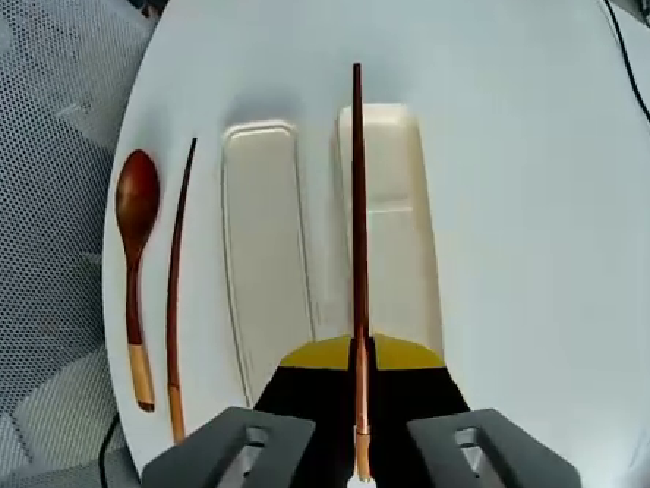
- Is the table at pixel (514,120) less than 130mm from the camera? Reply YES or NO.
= NO
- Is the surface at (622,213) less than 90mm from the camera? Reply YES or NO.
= NO
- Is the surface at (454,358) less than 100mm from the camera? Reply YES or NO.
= NO
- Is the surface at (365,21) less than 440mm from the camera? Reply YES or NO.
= YES
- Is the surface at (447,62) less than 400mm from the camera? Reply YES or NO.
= YES
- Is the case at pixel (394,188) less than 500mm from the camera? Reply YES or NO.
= YES
